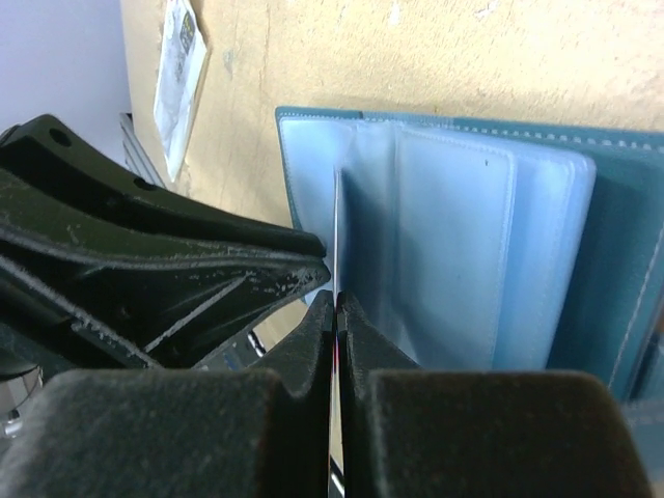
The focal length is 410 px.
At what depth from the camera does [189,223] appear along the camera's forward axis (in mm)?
163

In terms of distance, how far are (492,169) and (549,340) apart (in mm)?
42

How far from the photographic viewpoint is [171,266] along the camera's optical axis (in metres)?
0.14

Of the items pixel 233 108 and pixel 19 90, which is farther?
pixel 19 90

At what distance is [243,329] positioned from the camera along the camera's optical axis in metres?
0.17

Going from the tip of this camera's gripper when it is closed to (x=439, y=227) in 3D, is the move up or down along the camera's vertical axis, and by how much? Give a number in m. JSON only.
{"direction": "up", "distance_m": 0.024}

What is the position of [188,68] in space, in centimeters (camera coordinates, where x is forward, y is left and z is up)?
(30.1, 11.2, 13.8)

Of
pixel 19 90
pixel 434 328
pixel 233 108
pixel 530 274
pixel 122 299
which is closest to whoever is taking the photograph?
pixel 530 274

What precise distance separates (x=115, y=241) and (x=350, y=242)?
0.281 feet

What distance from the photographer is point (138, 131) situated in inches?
21.21

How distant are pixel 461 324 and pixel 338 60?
0.11m

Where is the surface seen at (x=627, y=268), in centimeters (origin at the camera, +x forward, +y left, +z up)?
(9.0, -6.5, -0.3)

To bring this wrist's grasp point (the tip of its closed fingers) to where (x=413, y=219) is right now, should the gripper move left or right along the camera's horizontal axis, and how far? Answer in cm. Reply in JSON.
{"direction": "right", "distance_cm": 2.4}

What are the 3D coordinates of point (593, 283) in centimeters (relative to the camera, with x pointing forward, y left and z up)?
(9.7, -6.1, -0.7)

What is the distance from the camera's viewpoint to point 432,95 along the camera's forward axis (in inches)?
5.05

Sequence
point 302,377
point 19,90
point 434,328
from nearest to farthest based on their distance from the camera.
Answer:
point 302,377 → point 434,328 → point 19,90

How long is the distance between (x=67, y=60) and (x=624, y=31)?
62.1 cm

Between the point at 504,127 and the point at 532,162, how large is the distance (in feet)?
0.10

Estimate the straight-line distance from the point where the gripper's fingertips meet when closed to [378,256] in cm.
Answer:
2.2

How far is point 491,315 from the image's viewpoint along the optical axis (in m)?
0.11

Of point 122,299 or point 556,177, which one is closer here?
point 556,177

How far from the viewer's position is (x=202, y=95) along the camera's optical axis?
30.2 centimetres

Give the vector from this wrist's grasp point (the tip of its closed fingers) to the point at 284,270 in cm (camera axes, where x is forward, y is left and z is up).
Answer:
(1.5, 2.1, 0.9)

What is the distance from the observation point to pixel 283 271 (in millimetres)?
165

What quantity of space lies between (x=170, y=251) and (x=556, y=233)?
121 millimetres

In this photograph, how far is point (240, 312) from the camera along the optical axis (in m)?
0.17

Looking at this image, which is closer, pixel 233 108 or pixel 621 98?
pixel 621 98
